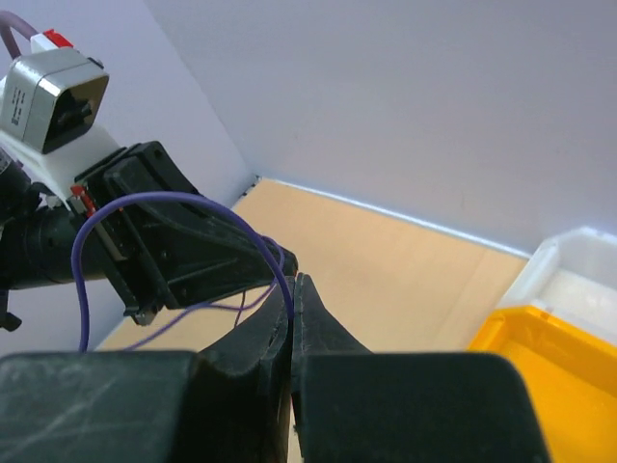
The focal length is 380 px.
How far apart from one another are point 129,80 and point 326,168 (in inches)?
14.35

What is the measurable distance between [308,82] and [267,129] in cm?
18.9

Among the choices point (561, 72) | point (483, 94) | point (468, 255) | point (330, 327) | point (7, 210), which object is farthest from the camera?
point (468, 255)

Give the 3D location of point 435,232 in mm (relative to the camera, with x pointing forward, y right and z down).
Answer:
(576, 189, -2)

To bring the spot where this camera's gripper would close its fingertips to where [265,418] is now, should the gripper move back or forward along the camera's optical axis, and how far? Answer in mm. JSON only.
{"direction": "back", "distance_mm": 94}

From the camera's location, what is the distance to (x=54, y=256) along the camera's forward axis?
0.230 meters

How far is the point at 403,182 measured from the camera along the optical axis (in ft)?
1.841

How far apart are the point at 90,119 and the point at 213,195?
636 mm

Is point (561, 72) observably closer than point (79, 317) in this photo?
Yes

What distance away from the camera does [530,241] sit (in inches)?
18.95

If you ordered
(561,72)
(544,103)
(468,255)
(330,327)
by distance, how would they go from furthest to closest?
(468,255) > (544,103) > (561,72) > (330,327)

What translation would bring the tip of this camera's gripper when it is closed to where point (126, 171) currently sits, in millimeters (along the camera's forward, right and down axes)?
(56, -94, -53)

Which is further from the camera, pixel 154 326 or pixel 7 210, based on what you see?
pixel 154 326

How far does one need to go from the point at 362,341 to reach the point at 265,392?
0.478 meters

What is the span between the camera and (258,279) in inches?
9.58

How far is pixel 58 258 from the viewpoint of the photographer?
0.755 feet

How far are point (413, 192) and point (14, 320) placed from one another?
0.484 m

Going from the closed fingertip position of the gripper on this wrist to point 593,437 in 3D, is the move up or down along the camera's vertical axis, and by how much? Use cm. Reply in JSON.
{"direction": "down", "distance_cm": 17.0}

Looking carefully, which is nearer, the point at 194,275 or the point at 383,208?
the point at 194,275

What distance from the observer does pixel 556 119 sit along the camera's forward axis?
13.34 inches

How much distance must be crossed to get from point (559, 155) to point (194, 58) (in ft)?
1.900

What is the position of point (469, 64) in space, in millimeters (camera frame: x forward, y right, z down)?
(352, 148, -158)

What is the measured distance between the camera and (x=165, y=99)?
689 millimetres

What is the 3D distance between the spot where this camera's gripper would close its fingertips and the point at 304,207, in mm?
579

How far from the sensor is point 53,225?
229 millimetres

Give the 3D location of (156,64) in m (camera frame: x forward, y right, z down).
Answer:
(0.659, -0.268, -0.296)

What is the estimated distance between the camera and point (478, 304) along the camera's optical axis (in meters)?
0.481
